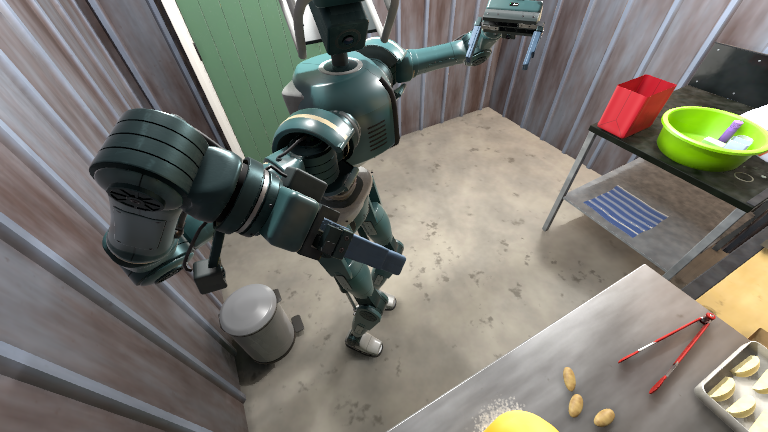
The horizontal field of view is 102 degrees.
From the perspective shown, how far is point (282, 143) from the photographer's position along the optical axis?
2.135 feet

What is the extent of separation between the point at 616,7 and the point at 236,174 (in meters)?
2.642

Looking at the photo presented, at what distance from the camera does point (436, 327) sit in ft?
5.483

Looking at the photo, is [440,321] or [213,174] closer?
[213,174]

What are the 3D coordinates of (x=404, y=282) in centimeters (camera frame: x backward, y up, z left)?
(-186.8, -39.6, -12.2)

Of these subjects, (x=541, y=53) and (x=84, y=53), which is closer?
(x=84, y=53)

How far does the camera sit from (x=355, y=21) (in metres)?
0.576

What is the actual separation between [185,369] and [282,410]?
22.40 inches

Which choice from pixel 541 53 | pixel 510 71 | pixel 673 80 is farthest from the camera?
pixel 510 71

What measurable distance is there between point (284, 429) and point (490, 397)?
1143 mm

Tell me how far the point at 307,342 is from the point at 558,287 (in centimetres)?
143.6

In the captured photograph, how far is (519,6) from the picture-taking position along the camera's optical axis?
0.652 m

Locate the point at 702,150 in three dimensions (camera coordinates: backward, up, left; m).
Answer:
(-1.217, 0.254, -1.236)

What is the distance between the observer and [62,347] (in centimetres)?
61.4

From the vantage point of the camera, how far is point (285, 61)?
195.6 centimetres

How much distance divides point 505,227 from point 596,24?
1479 millimetres

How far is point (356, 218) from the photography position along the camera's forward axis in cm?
102.2

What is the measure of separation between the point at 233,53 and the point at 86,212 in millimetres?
1324

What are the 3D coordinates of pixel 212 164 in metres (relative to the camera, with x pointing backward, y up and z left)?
(-0.249, 0.041, 0.137)

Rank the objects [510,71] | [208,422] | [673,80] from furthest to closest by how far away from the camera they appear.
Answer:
1. [510,71]
2. [673,80]
3. [208,422]

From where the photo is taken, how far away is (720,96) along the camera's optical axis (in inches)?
65.77

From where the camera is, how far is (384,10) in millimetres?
2162

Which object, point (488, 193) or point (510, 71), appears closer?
point (488, 193)
